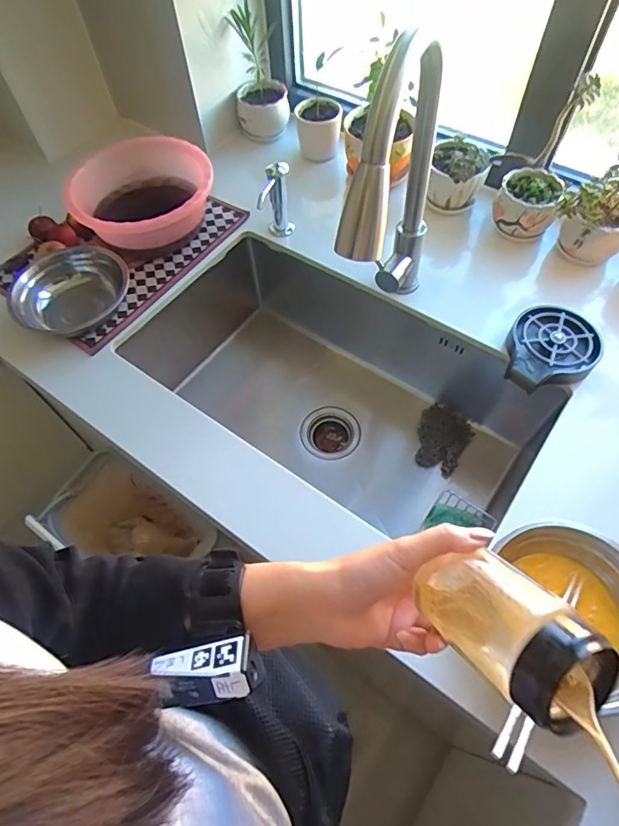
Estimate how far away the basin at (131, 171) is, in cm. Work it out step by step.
Edges: (63, 190), (211, 190)
True span ~ 25.1 cm
Span in pixels = 211 - 63 = 148 px
Focal length ~ 480 px
Depth = focal length * true span / span in pixels = 480 * 25.1 / 148 = 81.4 cm
